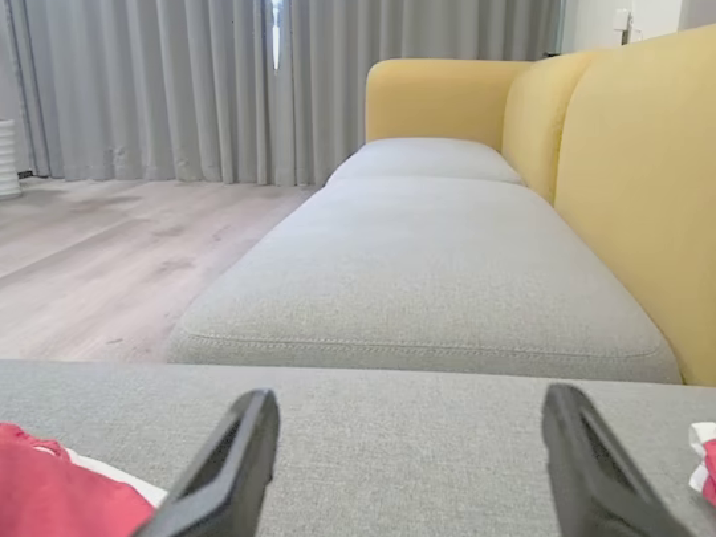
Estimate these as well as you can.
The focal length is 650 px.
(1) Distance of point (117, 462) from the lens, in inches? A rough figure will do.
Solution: 14
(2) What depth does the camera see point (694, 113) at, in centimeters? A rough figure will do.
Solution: 76
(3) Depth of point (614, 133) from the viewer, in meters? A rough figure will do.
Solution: 1.11
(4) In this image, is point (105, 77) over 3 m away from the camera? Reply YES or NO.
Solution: YES
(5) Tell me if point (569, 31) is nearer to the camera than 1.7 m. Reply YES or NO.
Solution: NO
